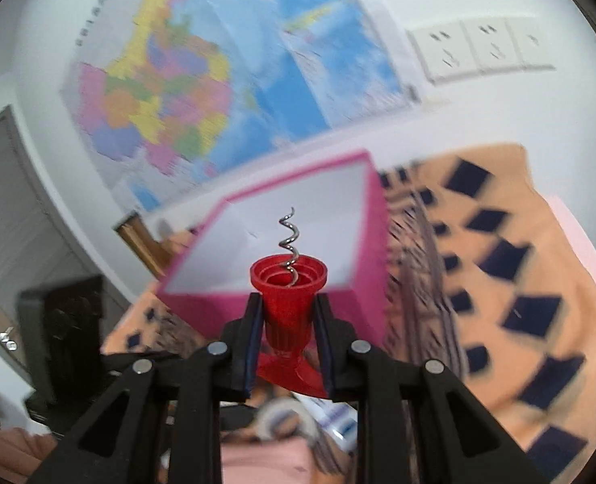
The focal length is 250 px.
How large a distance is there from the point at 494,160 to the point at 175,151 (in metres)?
0.617

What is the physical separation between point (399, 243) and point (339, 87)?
0.797 ft

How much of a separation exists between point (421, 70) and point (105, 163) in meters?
0.874

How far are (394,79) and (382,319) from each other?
0.315 metres

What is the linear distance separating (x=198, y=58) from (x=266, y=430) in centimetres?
55.2

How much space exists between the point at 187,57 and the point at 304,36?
22.5cm

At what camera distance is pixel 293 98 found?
1.138 ft

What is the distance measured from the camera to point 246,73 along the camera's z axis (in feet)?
1.098

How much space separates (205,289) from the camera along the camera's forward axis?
1.284 feet

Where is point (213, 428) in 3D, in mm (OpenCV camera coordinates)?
(-20, 46, 46)

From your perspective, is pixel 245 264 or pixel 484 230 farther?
pixel 245 264

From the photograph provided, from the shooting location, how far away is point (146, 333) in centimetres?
42.5

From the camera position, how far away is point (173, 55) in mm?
332

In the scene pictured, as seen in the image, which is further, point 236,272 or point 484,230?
point 236,272

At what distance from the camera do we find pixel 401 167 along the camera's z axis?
1.176 feet

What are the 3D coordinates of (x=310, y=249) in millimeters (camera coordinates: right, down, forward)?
(20, 12, 392)

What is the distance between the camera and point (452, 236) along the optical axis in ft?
0.923

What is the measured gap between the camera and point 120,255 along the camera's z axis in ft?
3.348

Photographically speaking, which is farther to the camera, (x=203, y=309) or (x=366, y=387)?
(x=203, y=309)

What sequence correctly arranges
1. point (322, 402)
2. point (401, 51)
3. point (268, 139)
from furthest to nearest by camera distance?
point (268, 139)
point (401, 51)
point (322, 402)

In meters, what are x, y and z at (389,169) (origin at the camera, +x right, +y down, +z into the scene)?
(0.149, -0.117, 0.373)

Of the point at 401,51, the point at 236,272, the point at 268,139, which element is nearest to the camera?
the point at 401,51

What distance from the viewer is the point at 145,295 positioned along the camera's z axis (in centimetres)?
56.5
